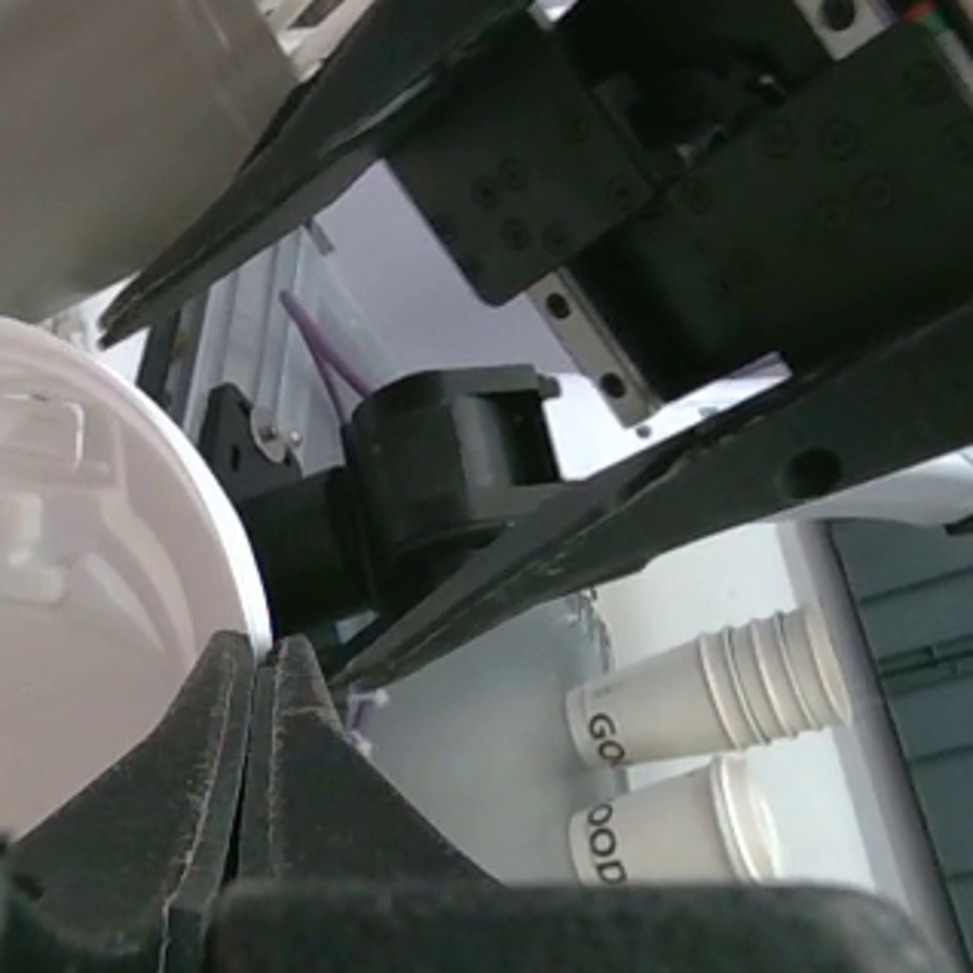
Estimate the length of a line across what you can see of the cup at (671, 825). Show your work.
Physical size: about 12.8 cm
Opposite edges: (569, 836), (770, 816)
Size in the image = sqrt((770 - 569)^2 + (836 - 816)^2) = 202 px
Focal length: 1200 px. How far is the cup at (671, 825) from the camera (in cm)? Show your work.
Depth = focal length * physical size / size in the image = 1200 * 12.8 / 202 = 76.0 cm
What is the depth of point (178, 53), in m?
0.332
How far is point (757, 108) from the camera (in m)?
0.205
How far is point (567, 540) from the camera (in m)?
0.196
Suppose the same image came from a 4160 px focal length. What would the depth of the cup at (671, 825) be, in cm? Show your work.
Depth = focal length * physical size / size in the image = 4160 * 12.8 / 202 = 263.6 cm
